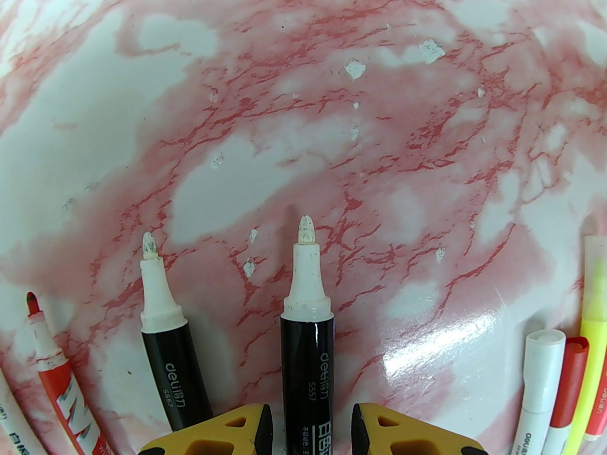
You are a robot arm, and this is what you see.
Sideways distance, fingertips to the uncapped red pen at 59,382? Give it in m.
=> 0.08m to the left or so.
How far should the fingers shift up or down, in the wrist frame, to be in line with the uncapped black pen at 307,343? Give it in m.
=> It's 0.02m up.
distance camera the uncapped red pen at 59,382
Give it in m.
=> About 0.08m.
